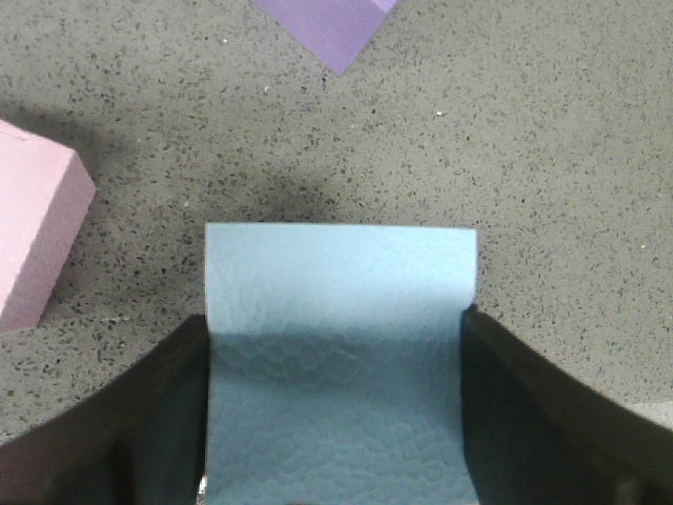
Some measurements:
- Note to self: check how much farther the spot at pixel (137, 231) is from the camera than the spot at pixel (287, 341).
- 110mm
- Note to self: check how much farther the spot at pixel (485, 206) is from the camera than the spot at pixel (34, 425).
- 78mm
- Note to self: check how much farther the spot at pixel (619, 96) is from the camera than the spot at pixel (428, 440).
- 207mm
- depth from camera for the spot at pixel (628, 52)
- 324mm
